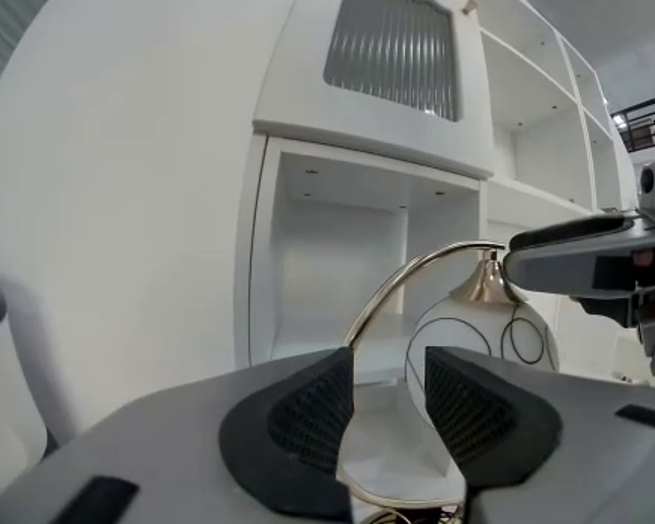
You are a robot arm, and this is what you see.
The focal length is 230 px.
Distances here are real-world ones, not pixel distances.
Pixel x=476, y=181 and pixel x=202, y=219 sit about 487 mm from each other.
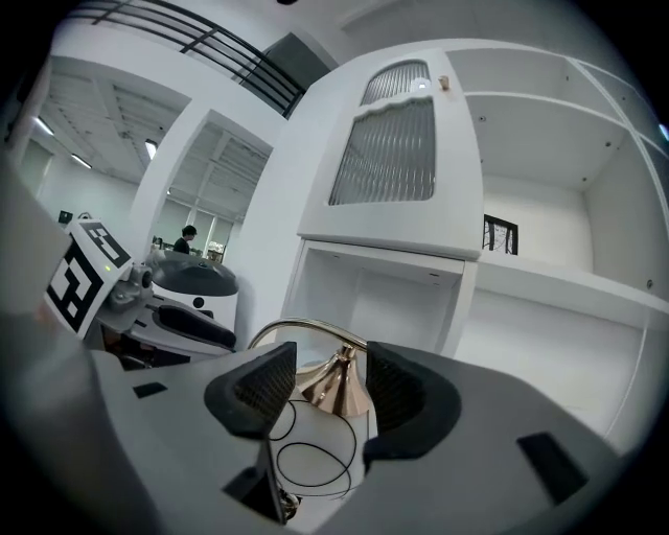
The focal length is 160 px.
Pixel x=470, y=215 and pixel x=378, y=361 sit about 171 mm from each other.
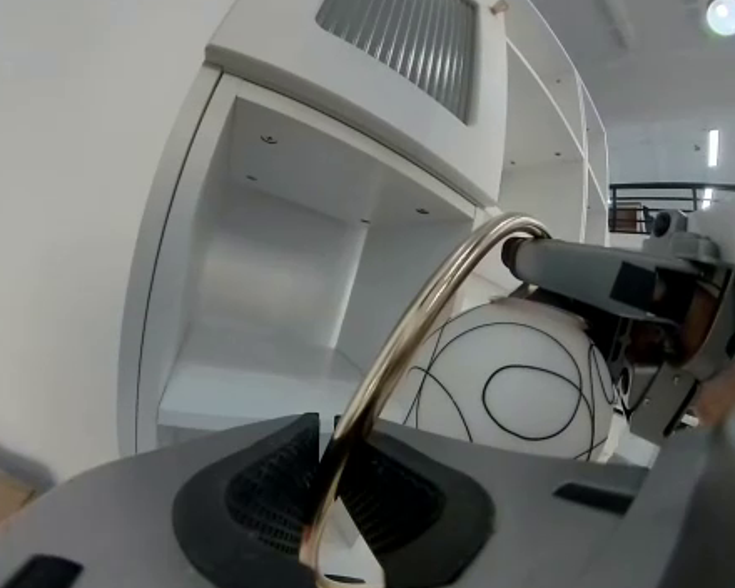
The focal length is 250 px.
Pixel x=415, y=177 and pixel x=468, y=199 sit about 77 mm from each other.
